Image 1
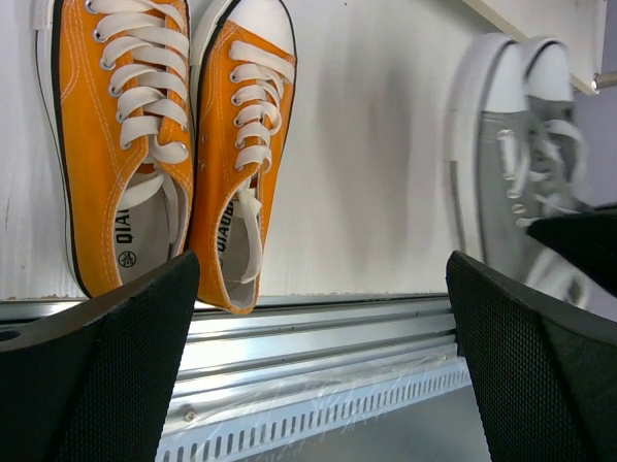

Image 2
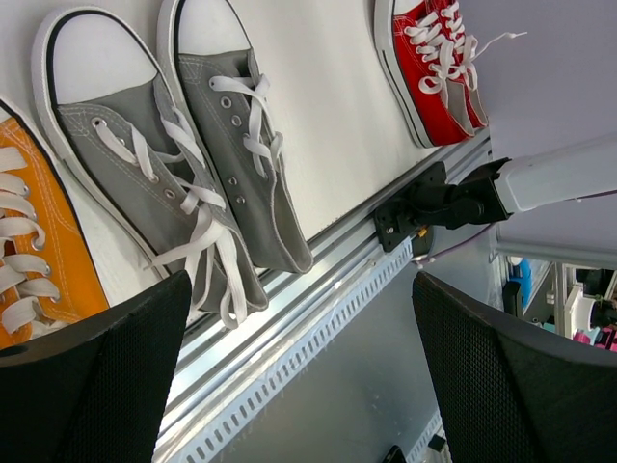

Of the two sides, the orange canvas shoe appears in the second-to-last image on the left.
